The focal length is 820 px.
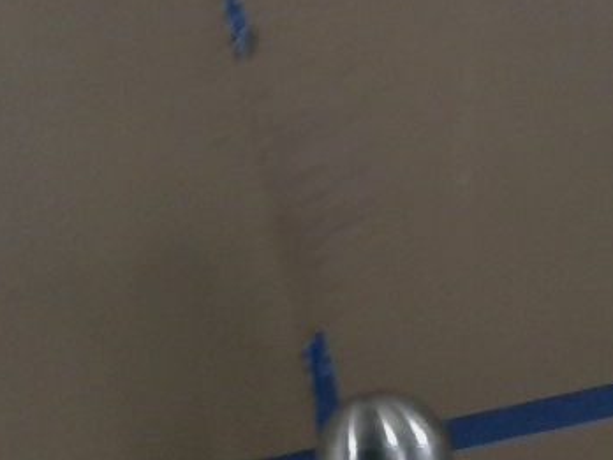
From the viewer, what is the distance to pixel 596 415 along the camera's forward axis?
9.25 inches

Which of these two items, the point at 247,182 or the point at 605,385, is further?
the point at 247,182

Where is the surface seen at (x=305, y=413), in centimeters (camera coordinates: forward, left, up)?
(25.5, 0.0, -5.6)

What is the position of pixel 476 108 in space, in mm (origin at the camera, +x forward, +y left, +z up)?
(251, -53, 38)

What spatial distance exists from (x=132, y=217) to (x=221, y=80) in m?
0.054

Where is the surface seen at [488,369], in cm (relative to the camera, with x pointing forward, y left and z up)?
(24.3, -5.4, -4.1)

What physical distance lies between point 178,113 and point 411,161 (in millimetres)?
80

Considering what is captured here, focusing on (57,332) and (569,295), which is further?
(57,332)

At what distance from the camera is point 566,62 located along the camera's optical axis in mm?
246

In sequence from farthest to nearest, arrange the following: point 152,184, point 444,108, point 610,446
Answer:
point 152,184
point 444,108
point 610,446

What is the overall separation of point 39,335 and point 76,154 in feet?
0.204

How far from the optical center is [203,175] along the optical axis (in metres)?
0.270

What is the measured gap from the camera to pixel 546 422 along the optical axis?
0.238m

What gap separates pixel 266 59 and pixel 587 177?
0.357 feet

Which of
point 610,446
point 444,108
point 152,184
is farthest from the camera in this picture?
point 152,184

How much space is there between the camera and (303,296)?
25.8 cm

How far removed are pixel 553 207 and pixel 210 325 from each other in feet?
0.371

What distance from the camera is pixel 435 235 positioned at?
0.821 ft

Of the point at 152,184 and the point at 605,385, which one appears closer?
the point at 605,385

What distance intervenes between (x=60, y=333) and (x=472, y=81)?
15.8 cm

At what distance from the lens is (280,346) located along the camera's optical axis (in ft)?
0.848

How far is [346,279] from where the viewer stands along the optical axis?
0.256m

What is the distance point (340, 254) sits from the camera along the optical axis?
25.7 centimetres
